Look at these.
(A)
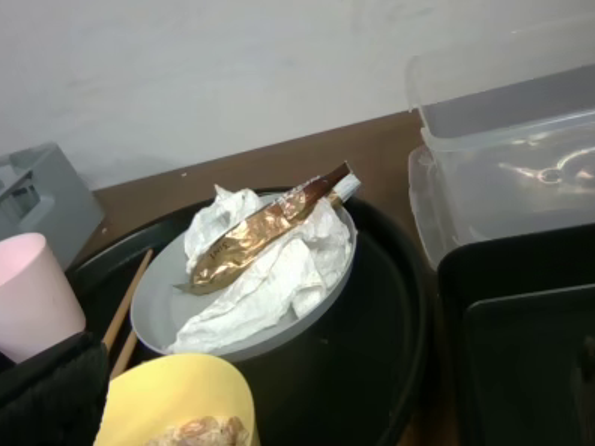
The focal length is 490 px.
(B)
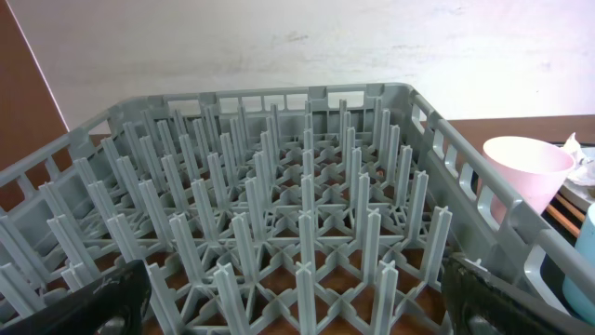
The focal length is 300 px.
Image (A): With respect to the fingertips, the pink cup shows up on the left side of the frame.
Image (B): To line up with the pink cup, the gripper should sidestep right.
